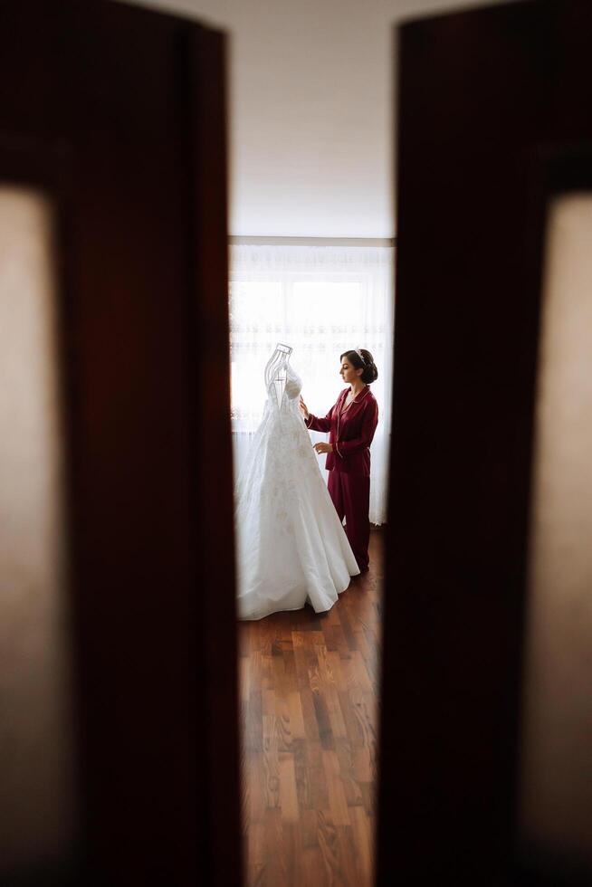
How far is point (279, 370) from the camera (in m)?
3.53
